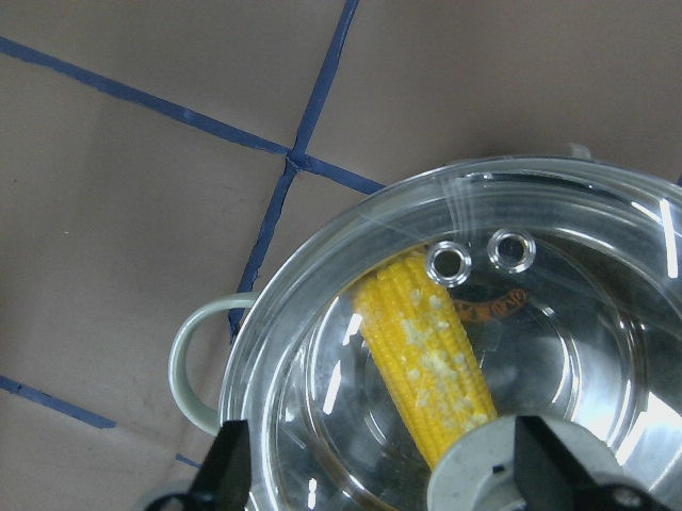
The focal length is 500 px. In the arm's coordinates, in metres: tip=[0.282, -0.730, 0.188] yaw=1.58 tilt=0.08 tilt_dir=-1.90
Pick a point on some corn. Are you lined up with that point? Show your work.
Corn: at (412, 330)
Going straight down, the gripper lands at: (380, 354)
Offset right in the picture ~ 0.016 m
Offset up in the picture ~ 0.013 m
Picture right, in the arm's axes = (cos(yaw), sin(yaw)) = (cos(1.58), sin(1.58)) = (-0.009, 1.000)
Picture up, in the arm's axes = (-sin(yaw), cos(yaw)) = (-1.000, -0.009)
Move = offset right * picture right + offset up * picture up = 0.016 * (-0.009, 1.000) + 0.013 * (-1.000, -0.009) = (-0.013, 0.016) m
New position = tip + move = (0.282, -0.730) + (-0.013, 0.016) = (0.269, -0.714) m
Distance to move = sqrt((-0.013)**2 + 0.016**2) = 0.021 m
Lined up (within 0.02 m)? 0.021 >= 0.02, so no
